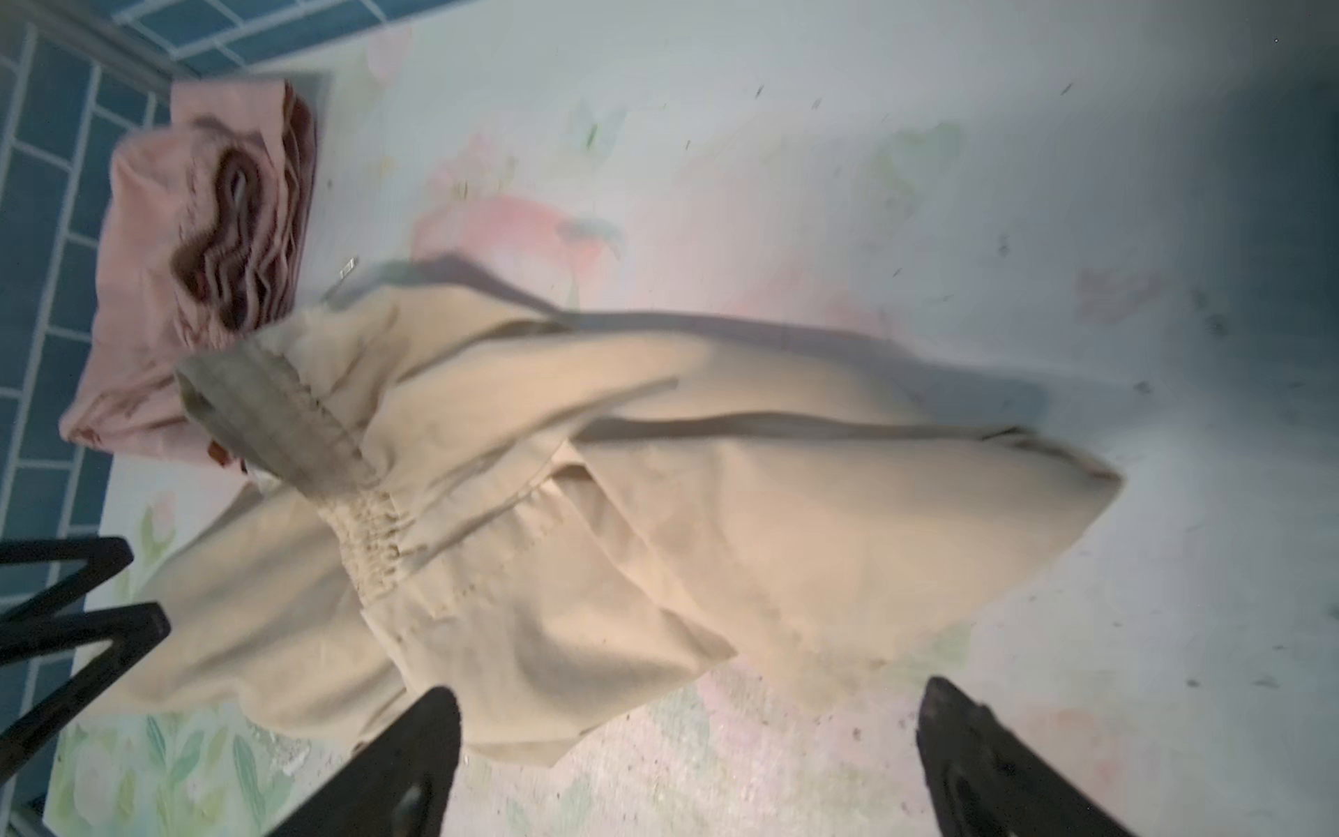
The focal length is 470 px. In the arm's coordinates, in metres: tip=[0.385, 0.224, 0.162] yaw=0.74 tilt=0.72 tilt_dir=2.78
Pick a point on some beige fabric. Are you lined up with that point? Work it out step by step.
Beige fabric: pixel (602, 510)
Spot straight below the gripper: (773, 606)
Offset right in the picture ≈ -0.079 m
Offset up in the picture ≈ 0.037 m
Picture right, in the arm's axes = (cos(yaw), sin(yaw)) = (cos(0.74), sin(0.74)) = (0.738, 0.674)
Picture up, in the arm's axes = (-sin(yaw), cos(yaw)) = (-0.674, 0.738)
Move = offset right × picture right + offset up × picture up = -0.079 × (0.738, 0.674) + 0.037 × (-0.674, 0.738) = (-0.083, -0.026) m
Goal = tip + move = (0.385, 0.224) + (-0.083, -0.026) = (0.302, 0.198) m
Length of the move = √((-0.083)² + (-0.026)²) = 0.087 m
Lined up (within 0.02 m)? 0.087 ≥ 0.02, so no
